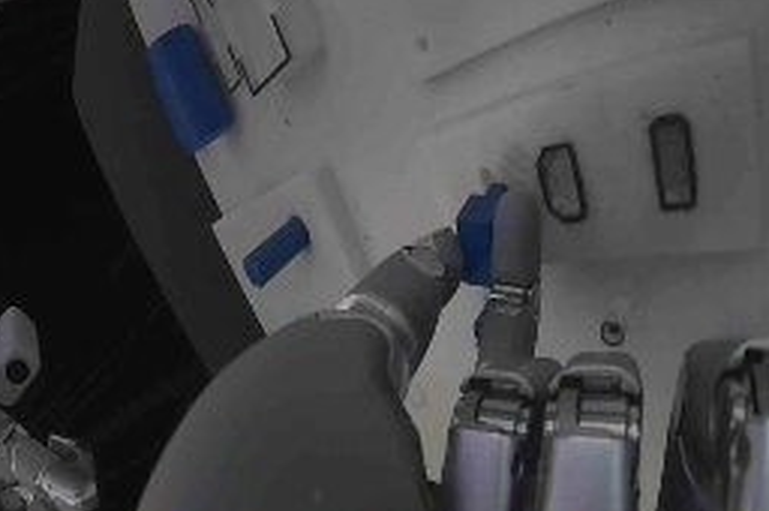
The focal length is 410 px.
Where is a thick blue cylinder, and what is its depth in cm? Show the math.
Pixel: (184, 76)
Edges: (164, 36), (211, 140)
Span in the image = sqrt((211 - 164)^2 + (140 - 36)^2) = 114 px
Real span ≈ 6.0 cm
Depth = focal length * real span / span in the image = 410 * 6.0 / 114 = 21.6 cm
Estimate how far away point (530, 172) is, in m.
0.135
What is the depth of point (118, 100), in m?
0.356
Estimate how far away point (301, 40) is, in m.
0.157
